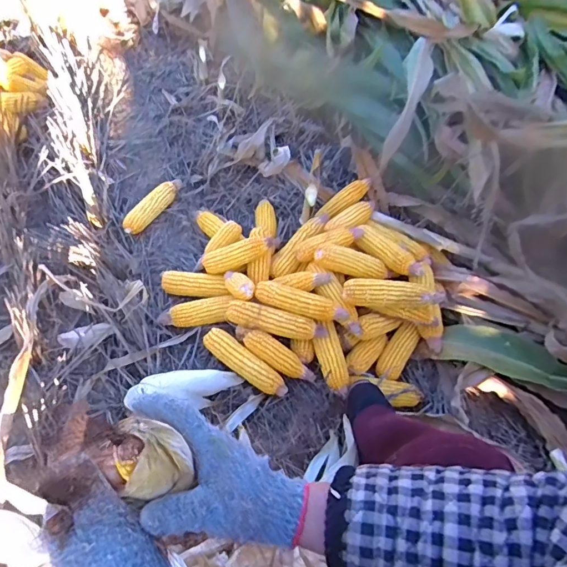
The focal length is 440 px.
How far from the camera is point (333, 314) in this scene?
0.952 metres

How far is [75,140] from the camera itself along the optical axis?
1.270 meters

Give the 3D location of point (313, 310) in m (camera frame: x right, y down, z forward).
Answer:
(0.062, 0.060, 0.950)

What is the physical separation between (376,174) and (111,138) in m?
0.862

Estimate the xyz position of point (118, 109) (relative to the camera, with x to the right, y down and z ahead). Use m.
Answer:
(-0.587, -0.614, 1.553)

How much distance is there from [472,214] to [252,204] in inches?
23.08

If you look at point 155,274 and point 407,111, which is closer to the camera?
point 155,274

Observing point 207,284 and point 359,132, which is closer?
point 207,284

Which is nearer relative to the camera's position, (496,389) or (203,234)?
(496,389)

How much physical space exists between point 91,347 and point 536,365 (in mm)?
970

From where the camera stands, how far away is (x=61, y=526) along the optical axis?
0.293 meters

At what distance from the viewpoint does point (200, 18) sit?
1.913m

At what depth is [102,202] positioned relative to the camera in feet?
3.838

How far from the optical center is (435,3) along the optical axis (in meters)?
1.725

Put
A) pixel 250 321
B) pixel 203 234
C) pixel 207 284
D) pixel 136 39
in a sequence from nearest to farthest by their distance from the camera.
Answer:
pixel 250 321 < pixel 207 284 < pixel 203 234 < pixel 136 39

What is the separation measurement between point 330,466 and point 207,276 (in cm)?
50.2

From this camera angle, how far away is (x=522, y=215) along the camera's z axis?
1.224 metres

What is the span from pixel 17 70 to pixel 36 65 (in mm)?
80

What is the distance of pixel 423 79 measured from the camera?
1288 mm

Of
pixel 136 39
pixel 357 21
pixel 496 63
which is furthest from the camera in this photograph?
pixel 136 39

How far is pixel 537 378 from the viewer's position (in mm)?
1011

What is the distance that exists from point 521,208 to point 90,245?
109.5 centimetres

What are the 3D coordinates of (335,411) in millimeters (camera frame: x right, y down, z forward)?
(105, 269, 914)
